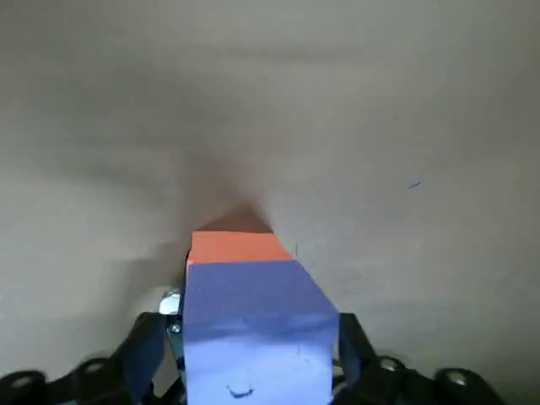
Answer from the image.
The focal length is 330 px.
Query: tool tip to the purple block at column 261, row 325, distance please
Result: 3.6 cm
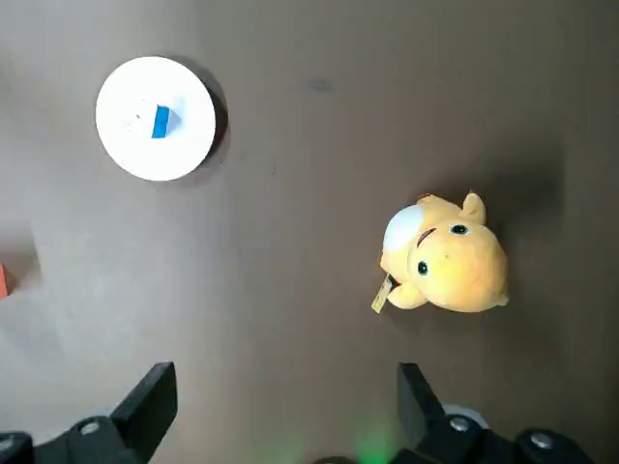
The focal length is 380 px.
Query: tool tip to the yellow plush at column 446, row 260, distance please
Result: 30.0 cm
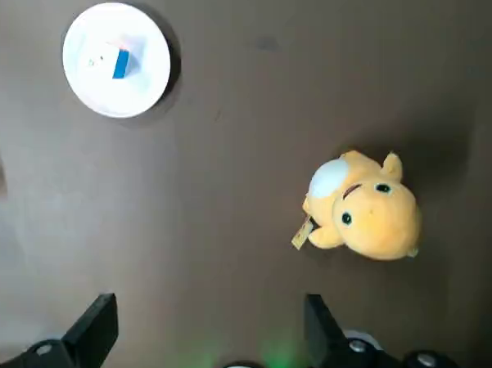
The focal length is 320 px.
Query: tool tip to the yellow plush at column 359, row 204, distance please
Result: 30.9 cm
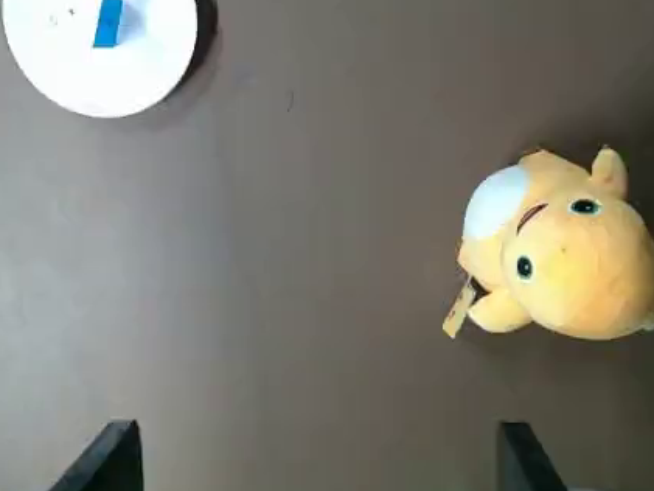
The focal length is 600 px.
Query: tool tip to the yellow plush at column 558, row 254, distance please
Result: 29.7 cm
